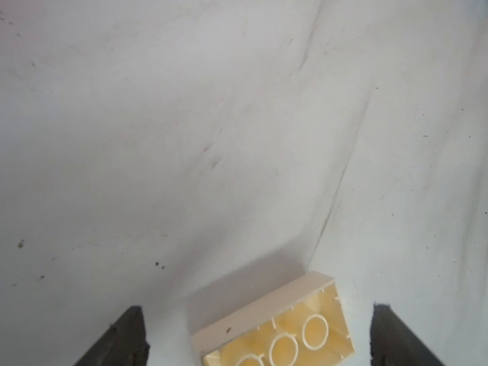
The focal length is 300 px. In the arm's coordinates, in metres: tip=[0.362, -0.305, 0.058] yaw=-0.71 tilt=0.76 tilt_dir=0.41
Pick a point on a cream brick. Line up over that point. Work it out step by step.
Cream brick: pixel (276, 350)
Spot straight below the gripper: (221, 292)
Gap right in the image ~ 0.018 m
Gap up in the image ~ -0.019 m
Image right, in the arm's axes = (cos(yaw), sin(yaw)) = (cos(-0.71), sin(-0.71)) = (0.758, -0.652)
Image up, in the arm's axes = (-sin(yaw), cos(yaw)) = (0.652, 0.758)
Move = gap right * image right + gap up * image up = 0.018 * (0.758, -0.652) + (-0.019) * (0.652, 0.758) = (0.001, -0.026) m
New position = tip + move = (0.362, -0.305) + (0.001, -0.026) = (0.363, -0.331) m
Distance to move = sqrt(0.001**2 + (-0.026)**2) = 0.026 m
Lined up already (within 0.02 m)? 0.026 >= 0.02, so no
